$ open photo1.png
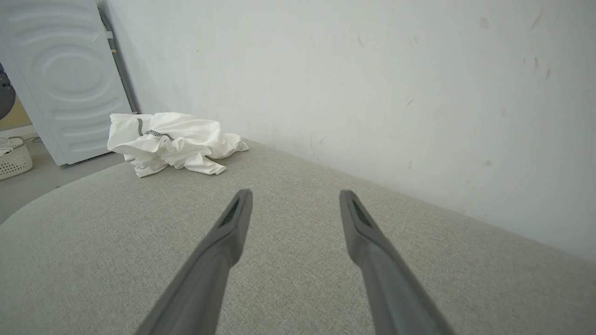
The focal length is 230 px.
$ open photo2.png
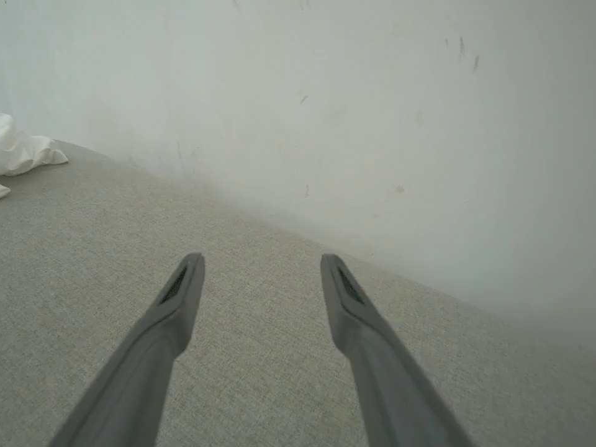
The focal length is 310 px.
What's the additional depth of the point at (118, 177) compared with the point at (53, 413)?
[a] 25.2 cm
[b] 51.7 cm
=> a
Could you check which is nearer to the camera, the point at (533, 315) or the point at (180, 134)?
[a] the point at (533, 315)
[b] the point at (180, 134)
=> a
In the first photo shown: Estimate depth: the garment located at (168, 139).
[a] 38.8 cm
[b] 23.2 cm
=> a
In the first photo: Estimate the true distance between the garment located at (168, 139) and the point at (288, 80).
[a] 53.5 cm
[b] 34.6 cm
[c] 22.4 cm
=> b
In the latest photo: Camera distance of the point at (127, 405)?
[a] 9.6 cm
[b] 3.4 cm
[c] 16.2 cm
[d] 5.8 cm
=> d
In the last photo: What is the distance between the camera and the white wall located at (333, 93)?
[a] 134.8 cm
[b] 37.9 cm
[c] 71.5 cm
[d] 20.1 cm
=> b
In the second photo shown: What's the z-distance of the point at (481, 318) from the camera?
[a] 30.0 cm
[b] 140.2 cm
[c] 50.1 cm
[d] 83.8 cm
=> a
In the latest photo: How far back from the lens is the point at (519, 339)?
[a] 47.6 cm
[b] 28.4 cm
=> b
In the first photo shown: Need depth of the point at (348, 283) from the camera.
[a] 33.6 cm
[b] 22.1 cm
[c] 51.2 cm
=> b
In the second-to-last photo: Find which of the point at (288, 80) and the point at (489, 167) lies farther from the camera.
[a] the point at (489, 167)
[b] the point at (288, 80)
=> b
